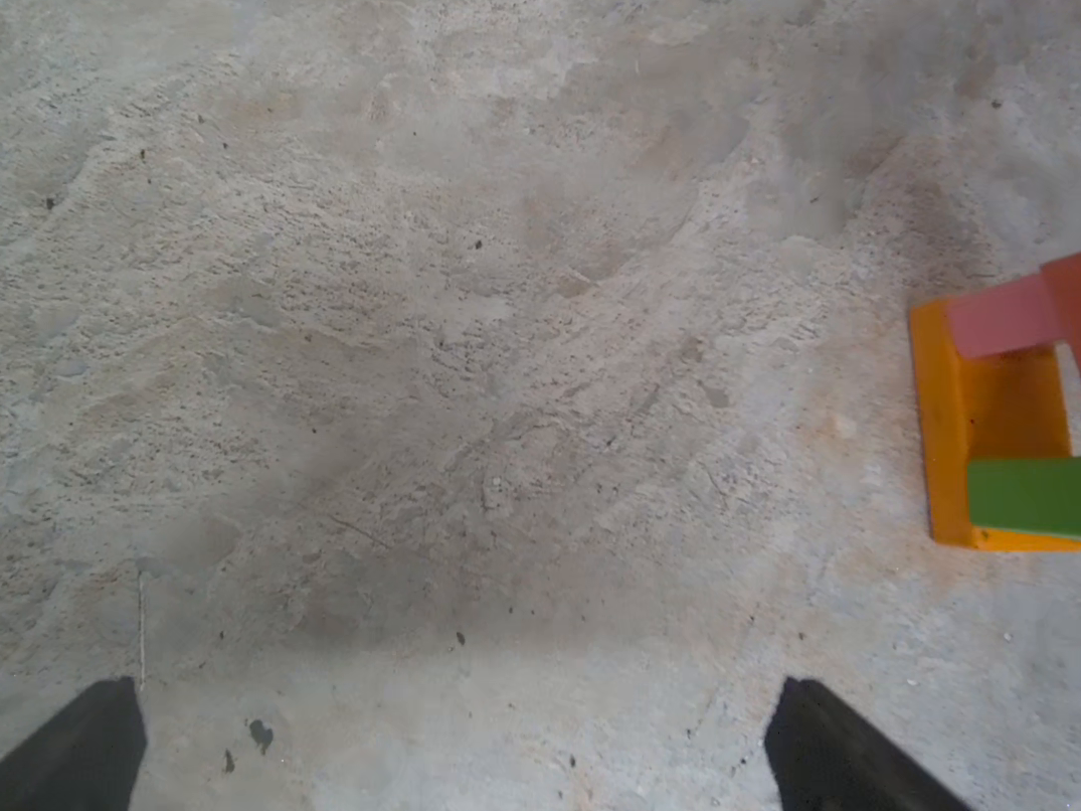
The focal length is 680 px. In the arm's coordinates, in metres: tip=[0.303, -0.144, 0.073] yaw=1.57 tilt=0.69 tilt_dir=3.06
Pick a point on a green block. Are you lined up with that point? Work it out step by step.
Green block: pixel (1055, 496)
Going straight down, the gripper lands at: (429, 624)
Error right in the picture ≈ 0.127 m
Error up in the picture ≈ 0.027 m
Picture right, in the arm's axes = (cos(yaw), sin(yaw)) = (cos(1.57), sin(1.57)) = (0.001, 1.000)
Picture up, in the arm's axes = (-sin(yaw), cos(yaw)) = (-1.000, 0.001)
Move = error right × picture right + error up × picture up = 0.127 × (0.001, 1.000) + 0.027 × (-1.000, 0.001) = (-0.027, 0.127) m
Target = tip + move = (0.303, -0.144) + (-0.027, 0.127) = (0.276, -0.017) m
Distance to move = √((-0.027)² + 0.127²) = 0.130 m
Lined up (within 0.02 m)? 0.130 ≥ 0.02, so no
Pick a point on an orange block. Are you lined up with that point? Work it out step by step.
Orange block: pixel (995, 399)
Going straight down, the gripper lands at: (429, 624)
Error right in the picture ≈ 0.137 m
Error up in the picture ≈ 0.049 m
Picture right, in the arm's axes = (cos(yaw), sin(yaw)) = (cos(1.57), sin(1.57)) = (0.001, 1.000)
Picture up, in the arm's axes = (-sin(yaw), cos(yaw)) = (-1.000, 0.001)
Move = error right × picture right + error up × picture up = 0.137 × (0.001, 1.000) + 0.049 × (-1.000, 0.001) = (-0.049, 0.137) m
Target = tip + move = (0.303, -0.144) + (-0.049, 0.137) = (0.254, -0.007) m
Distance to move = √((-0.049)² + 0.137²) = 0.145 m
Lined up (within 0.02 m)? 0.145 ≥ 0.02, so no
